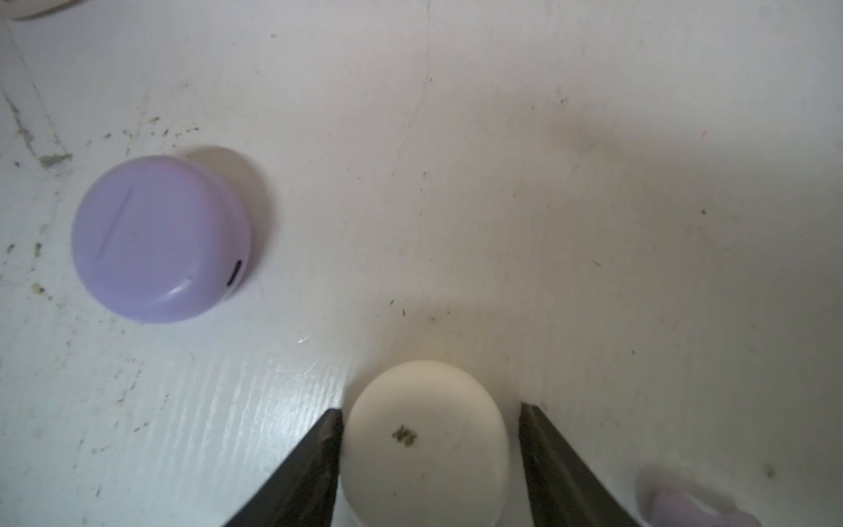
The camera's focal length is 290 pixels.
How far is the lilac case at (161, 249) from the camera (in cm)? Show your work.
True span: about 4.8 cm
Edge pixels: (161, 155), (161, 323)
Span in pixels = 323 - 155 = 168 px
Distance from the camera = focal length * true span / span in pixels = 290 * 4.8 / 168 = 8.3 cm
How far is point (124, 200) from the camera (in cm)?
8.7
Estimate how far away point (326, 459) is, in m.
0.08
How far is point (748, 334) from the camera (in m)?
0.10
